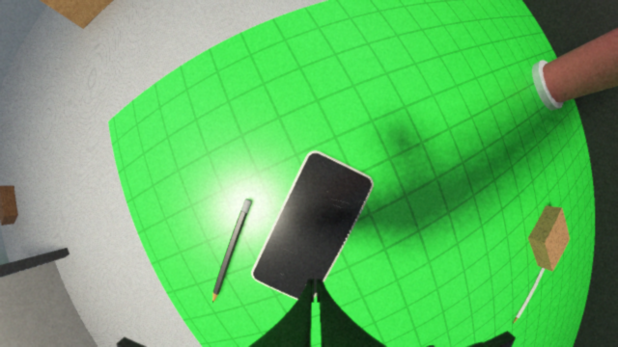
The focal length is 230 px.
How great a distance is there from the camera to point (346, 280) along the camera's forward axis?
221 millimetres

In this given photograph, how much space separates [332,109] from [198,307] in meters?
0.284

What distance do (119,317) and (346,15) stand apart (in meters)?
1.745

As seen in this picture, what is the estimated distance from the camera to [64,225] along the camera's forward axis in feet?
2.814

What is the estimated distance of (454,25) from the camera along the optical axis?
226 mm

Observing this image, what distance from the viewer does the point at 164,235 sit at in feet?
0.740

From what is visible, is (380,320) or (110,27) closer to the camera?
(380,320)

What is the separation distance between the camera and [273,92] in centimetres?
22.7

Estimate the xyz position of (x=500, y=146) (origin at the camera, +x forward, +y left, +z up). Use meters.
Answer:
(0.221, -0.253, 0.036)

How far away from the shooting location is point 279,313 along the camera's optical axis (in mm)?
222

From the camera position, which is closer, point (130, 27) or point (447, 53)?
point (447, 53)

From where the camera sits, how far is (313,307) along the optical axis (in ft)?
0.726

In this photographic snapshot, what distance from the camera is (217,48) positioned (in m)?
0.229

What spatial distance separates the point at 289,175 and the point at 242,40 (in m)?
0.172

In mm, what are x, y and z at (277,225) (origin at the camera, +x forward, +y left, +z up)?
(216, 31, -50)

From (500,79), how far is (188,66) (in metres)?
0.425

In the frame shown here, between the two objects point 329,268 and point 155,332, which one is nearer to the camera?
point 329,268
